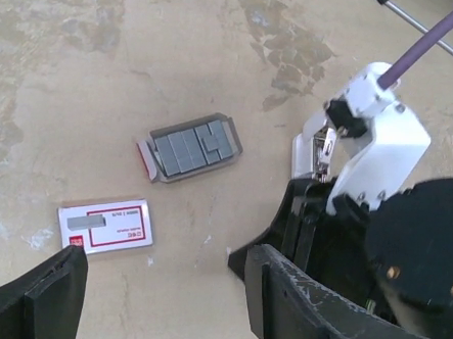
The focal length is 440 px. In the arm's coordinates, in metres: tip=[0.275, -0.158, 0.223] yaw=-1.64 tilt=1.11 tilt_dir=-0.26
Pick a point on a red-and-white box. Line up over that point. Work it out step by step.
Red-and-white box: at (107, 227)
Going straight down, the gripper lands at: (88, 275)
Gap right in the image ≈ 0.011 m
Gap up in the image ≈ 0.035 m
Image right, in the arm's axes = (cos(yaw), sin(yaw)) = (cos(-1.64), sin(-1.64)) = (-0.069, -0.998)
Image up, in the arm's axes = (-sin(yaw), cos(yaw)) = (0.998, -0.069)
Move = gap right × image right + gap up × image up = 0.011 × (-0.069, -0.998) + 0.035 × (0.998, -0.069) = (0.034, -0.013) m
Goal = tip + move = (0.275, -0.158) + (0.034, -0.013) = (0.309, -0.171) m
Length of the move = √(0.034² + (-0.013)²) = 0.036 m
Already lined up (within 0.02 m)? 0.036 ≥ 0.02, so no
